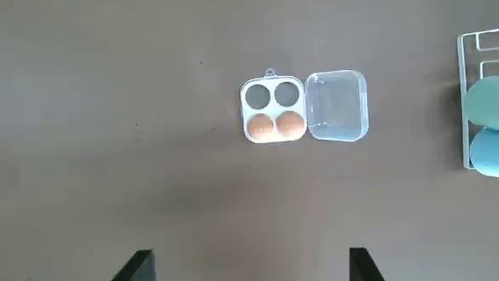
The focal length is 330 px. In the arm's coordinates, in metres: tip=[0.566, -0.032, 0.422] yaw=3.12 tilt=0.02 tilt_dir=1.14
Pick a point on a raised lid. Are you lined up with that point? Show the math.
Raised lid: at (337, 106)
Spot straight below the gripper: (270, 138)
Offset right in the picture: about 0.104 m
Offset up in the picture: about 0.049 m
Picture right, in the arm's axes = (cos(yaw), sin(yaw)) = (cos(3.12), sin(3.12)) = (-1.000, 0.022)
Picture up, in the arm's axes = (-sin(yaw), cos(yaw)) = (-0.022, -1.000)
Move = offset right * picture right + offset up * picture up = 0.104 * (-1.000, 0.022) + 0.049 * (-0.022, -1.000) = (-0.105, -0.047) m
New position = tip + move = (0.566, -0.032) + (-0.105, -0.047) = (0.461, -0.079) m
Length of the move = sqrt((-0.105)^2 + (-0.047)^2) = 0.115 m
Lined up (within 0.02 m)? 0.115 >= 0.02, so no
